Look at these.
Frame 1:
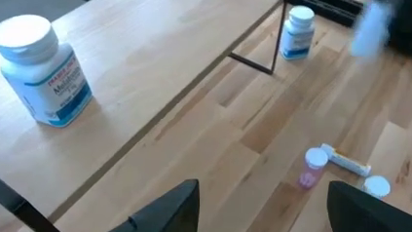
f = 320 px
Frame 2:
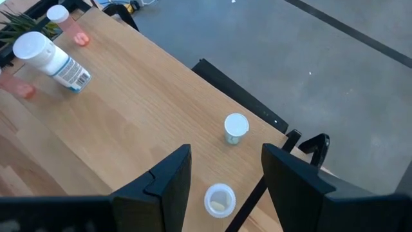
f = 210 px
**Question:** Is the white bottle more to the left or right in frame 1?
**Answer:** Left

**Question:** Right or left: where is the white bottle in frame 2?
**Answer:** Left

